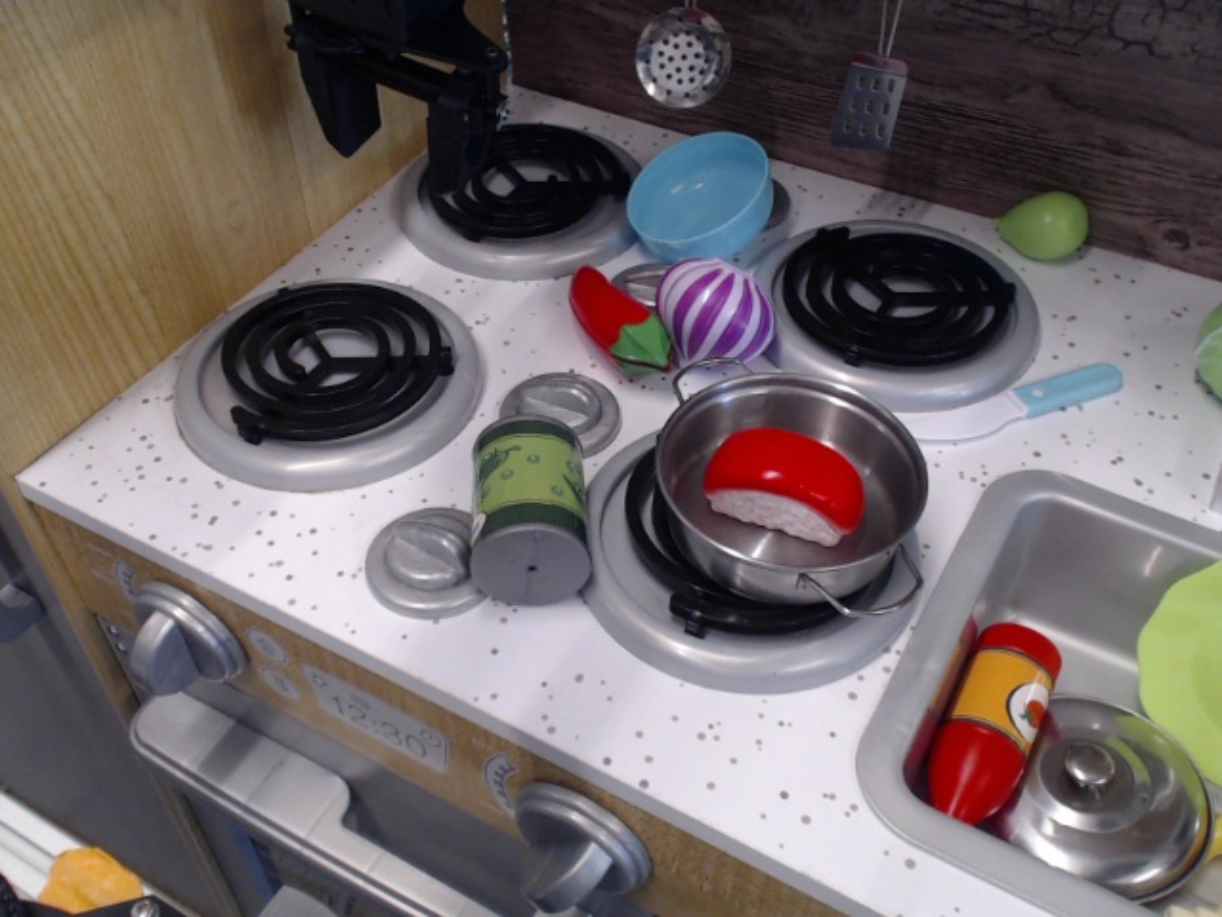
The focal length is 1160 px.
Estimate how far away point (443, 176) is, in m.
0.479
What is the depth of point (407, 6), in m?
0.429
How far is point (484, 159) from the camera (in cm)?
49.3
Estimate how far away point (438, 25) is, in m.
0.448
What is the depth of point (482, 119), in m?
0.456
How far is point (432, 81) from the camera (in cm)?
45.7
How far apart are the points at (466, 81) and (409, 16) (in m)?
0.031
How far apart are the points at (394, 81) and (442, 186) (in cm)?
4.5
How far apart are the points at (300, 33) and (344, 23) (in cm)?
2.9
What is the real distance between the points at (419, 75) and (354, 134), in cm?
5.9
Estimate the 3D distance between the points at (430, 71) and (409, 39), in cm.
2.3
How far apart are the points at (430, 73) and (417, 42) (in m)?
0.019
